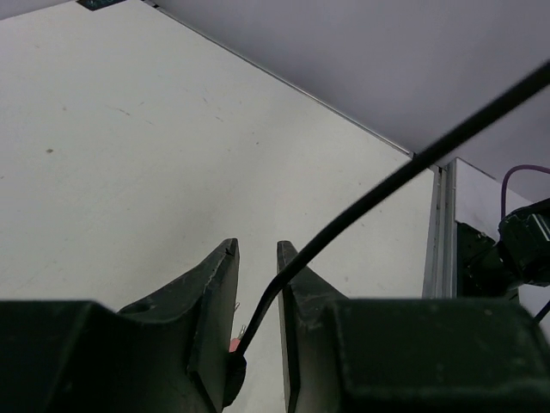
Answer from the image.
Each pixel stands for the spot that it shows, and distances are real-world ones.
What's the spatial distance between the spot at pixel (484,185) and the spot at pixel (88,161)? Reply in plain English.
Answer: Going straight from the spot at pixel (484,185) to the spot at pixel (88,161) covers 0.698 metres.
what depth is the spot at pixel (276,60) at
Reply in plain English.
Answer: The distance between the camera and the spot at pixel (276,60) comes out to 0.682 metres.
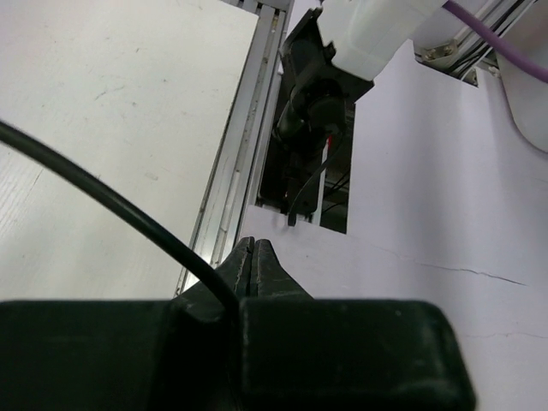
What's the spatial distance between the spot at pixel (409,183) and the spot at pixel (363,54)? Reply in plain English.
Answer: Going straight from the spot at pixel (409,183) to the spot at pixel (363,54) covers 0.241 metres.
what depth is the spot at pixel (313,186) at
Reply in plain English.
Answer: The distance between the camera and the spot at pixel (313,186) comes out to 0.399 metres.
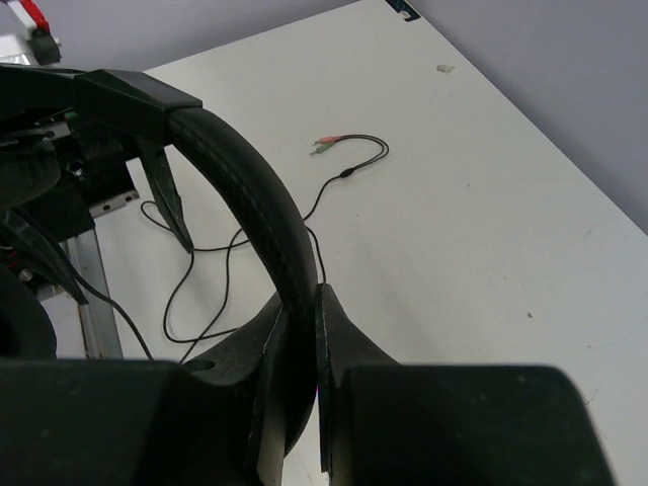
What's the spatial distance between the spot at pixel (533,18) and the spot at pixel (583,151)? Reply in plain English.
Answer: Going straight from the spot at pixel (533,18) to the spot at pixel (583,151) covers 0.213 metres.
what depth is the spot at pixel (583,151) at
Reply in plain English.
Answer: The distance between the camera and the spot at pixel (583,151) comes out to 0.597 metres.
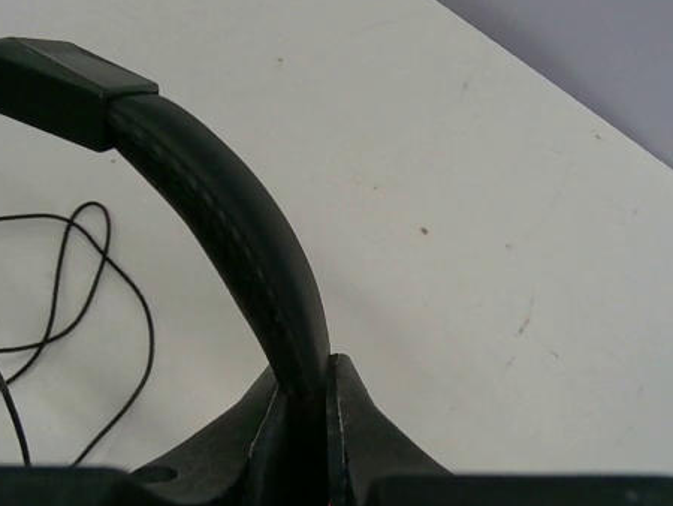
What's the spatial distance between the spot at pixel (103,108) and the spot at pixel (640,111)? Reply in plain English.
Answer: Going straight from the spot at pixel (103,108) to the spot at pixel (640,111) covers 0.557 metres.
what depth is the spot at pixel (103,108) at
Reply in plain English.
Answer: The distance between the camera and the spot at pixel (103,108) comes out to 0.102 metres.
